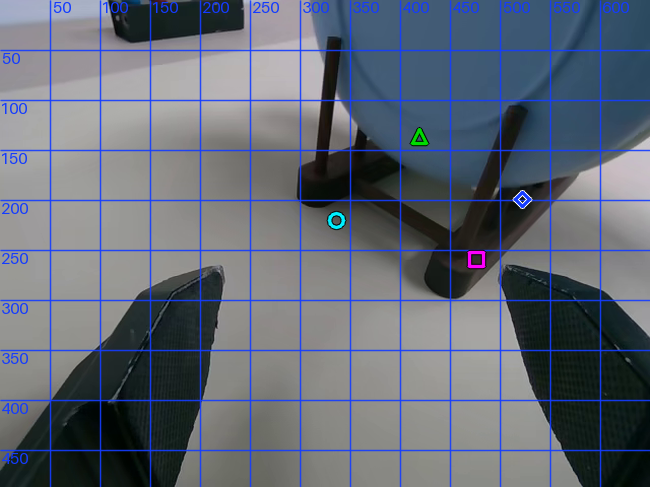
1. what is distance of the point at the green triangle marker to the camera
I'd say 21.1 cm.
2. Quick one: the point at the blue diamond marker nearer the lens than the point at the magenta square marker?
No.
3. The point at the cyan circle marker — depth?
It's roughly 25.6 cm from the lens.
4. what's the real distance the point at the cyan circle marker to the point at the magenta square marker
~8.9 cm
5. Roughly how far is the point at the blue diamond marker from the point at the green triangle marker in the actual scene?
Just about 9.0 cm.
